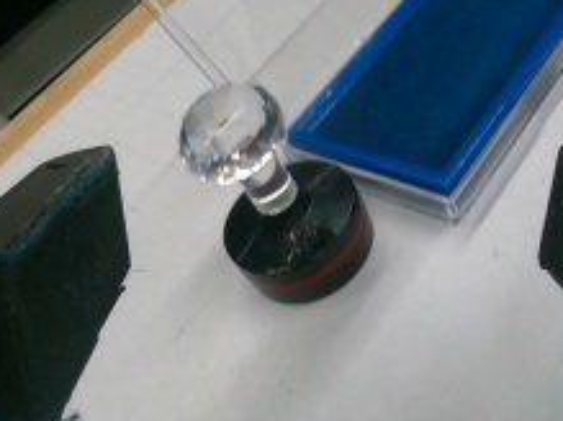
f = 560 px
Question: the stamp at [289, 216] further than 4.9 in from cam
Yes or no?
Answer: yes

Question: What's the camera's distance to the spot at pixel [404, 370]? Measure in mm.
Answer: roughly 170 mm

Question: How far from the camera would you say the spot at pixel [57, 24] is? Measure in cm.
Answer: roughly 162.2 cm

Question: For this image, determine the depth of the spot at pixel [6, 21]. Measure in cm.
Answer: roughly 152.8 cm

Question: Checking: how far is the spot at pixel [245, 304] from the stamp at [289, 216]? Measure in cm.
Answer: roughly 4.3 cm

